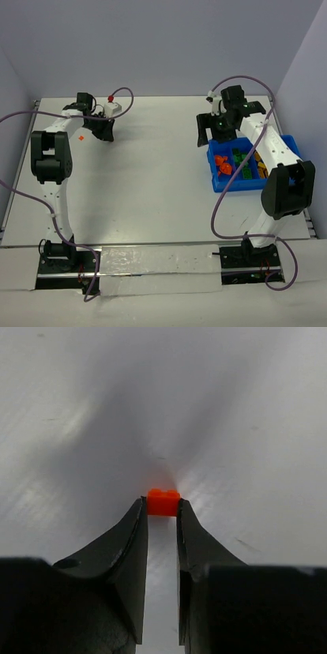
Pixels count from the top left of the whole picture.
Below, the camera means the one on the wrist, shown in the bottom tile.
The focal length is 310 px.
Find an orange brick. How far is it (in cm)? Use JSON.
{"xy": [163, 502], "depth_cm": 14.7}
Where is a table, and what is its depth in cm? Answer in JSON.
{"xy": [303, 397], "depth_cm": 15.8}
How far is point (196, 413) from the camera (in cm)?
15.1
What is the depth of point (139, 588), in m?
0.10
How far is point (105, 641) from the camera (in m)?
0.07
